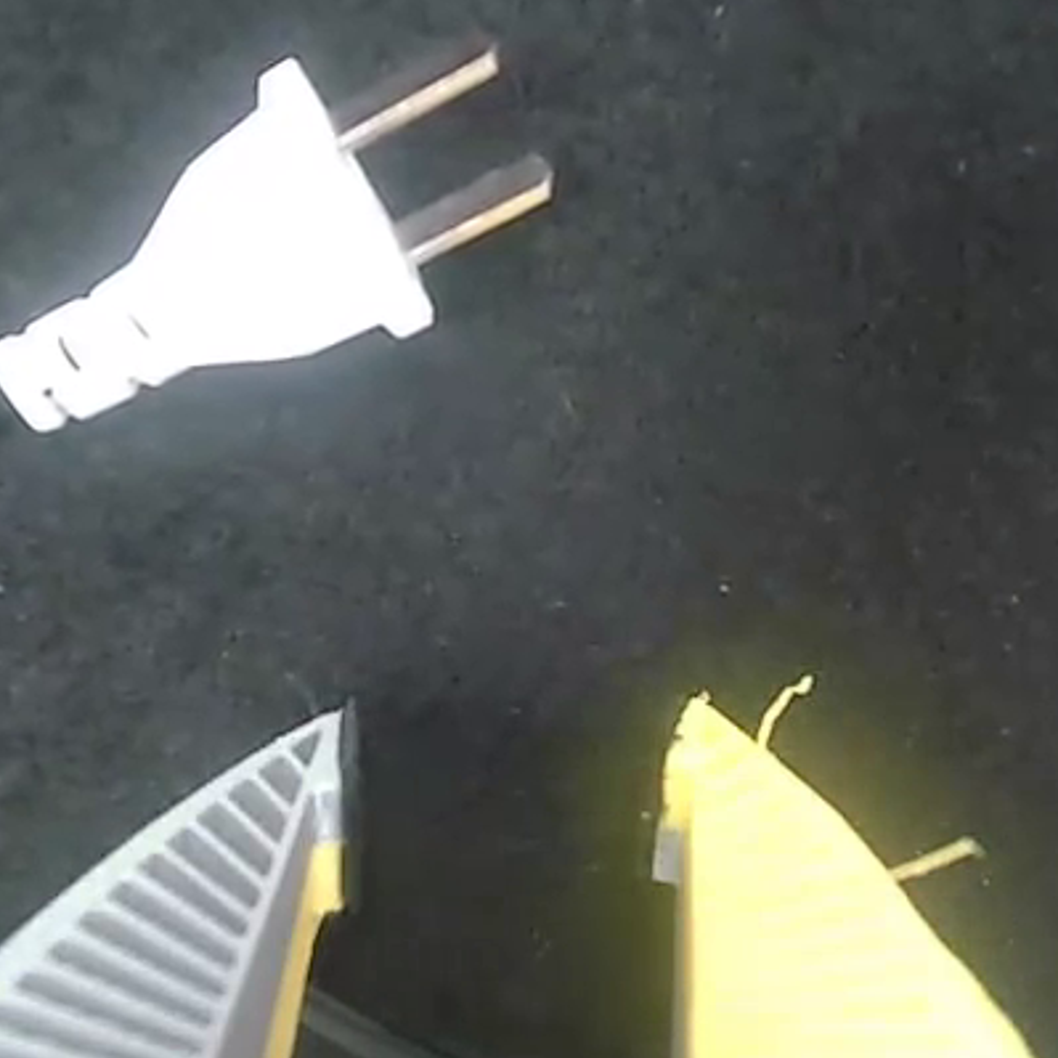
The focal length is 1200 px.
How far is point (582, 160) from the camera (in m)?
0.126
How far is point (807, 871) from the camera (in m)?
0.101
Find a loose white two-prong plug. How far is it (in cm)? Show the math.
Position in the image: (253, 242)
Edges: (188, 164), (359, 333)
Size in the image = sqrt((359 - 188)^2 + (333 - 164)^2) = 240 px
True size ≈ 2.1 cm
Distance = focal length * true size / size in the image = 1200 * 2.1 / 240 = 10.5 cm
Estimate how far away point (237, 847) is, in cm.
10.3
